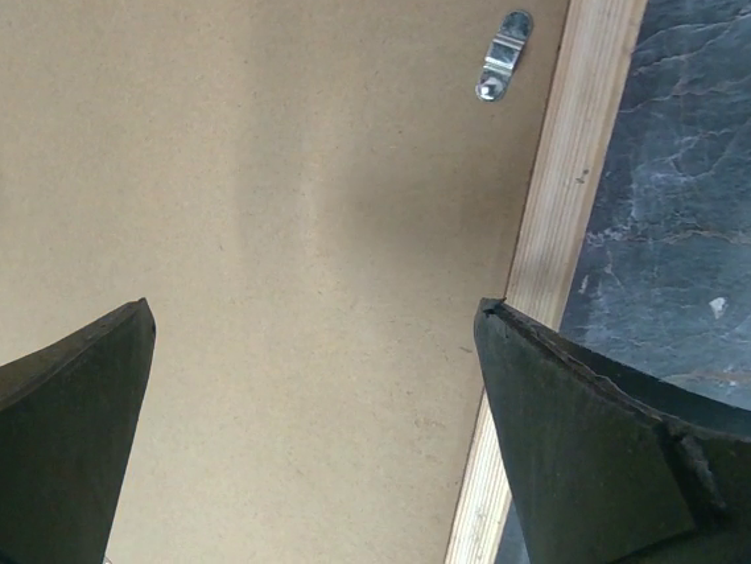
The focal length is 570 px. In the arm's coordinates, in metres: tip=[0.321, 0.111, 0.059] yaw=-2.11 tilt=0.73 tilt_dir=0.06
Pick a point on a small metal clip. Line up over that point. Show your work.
Small metal clip: at (510, 38)
Going straight down, the gripper lands at: (377, 262)
Gap right in the image ≈ 0.036 m
Gap up in the image ≈ 0.069 m
Image right, in the arm's axes = (cos(yaw), sin(yaw)) = (cos(-2.11), sin(-2.11)) = (-0.513, -0.858)
Image up, in the arm's axes = (-sin(yaw), cos(yaw)) = (0.858, -0.513)
Move = gap right · image right + gap up · image up = 0.036 · (-0.513, -0.858) + 0.069 · (0.858, -0.513) = (0.041, -0.066) m
Target = tip + move = (0.321, 0.111) + (0.041, -0.066) = (0.362, 0.045) m
Length of the move = √(0.041² + (-0.066)²) = 0.078 m
Already lined up (within 0.02 m)? 0.078 ≥ 0.02, so no
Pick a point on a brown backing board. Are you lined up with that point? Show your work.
Brown backing board: at (199, 135)
Going straight down, the gripper lands at: (377, 262)
Gap right in the image ≈ -0.071 m
Gap up in the image ≈ 0.038 m
Image right, in the arm's axes = (cos(yaw), sin(yaw)) = (cos(-2.11), sin(-2.11)) = (-0.513, -0.858)
Image up, in the arm's axes = (-sin(yaw), cos(yaw)) = (0.858, -0.513)
Move = gap right · image right + gap up · image up = -0.071 · (-0.513, -0.858) + 0.038 · (0.858, -0.513) = (0.069, 0.041) m
Target = tip + move = (0.321, 0.111) + (0.069, 0.041) = (0.390, 0.152) m
Length of the move = √(0.069² + 0.041²) = 0.080 m
Lined up (within 0.02 m)? 0.080 ≥ 0.02, so no
